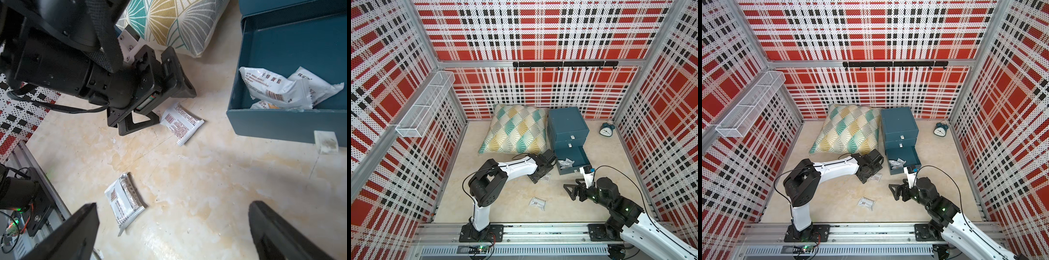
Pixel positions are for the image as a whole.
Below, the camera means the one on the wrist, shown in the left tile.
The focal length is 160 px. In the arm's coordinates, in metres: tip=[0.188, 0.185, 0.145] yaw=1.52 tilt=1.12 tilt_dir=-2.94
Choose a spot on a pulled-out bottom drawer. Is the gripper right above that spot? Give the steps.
Pulled-out bottom drawer: pixel (340, 42)
Spot straight below the gripper: (223, 229)
Gap right in the picture ≈ 0.197 m
Gap up in the picture ≈ 0.201 m
Picture right, in the arm's axes = (cos(yaw), sin(yaw)) = (cos(1.52), sin(1.52)) = (0.051, 0.999)
Picture up, in the arm's axes = (-sin(yaw), cos(yaw)) = (-0.999, 0.051)
Move = gap right × picture right + gap up × picture up = 0.197 × (0.051, 0.999) + 0.201 × (-0.999, 0.051) = (-0.191, 0.207) m
Goal = tip + move = (0.188, 0.185) + (-0.191, 0.207) = (-0.003, 0.392) m
Length of the move = √((-0.191)² + 0.207²) = 0.282 m
Lined up (within 0.02 m)? 0.282 ≥ 0.02, so no
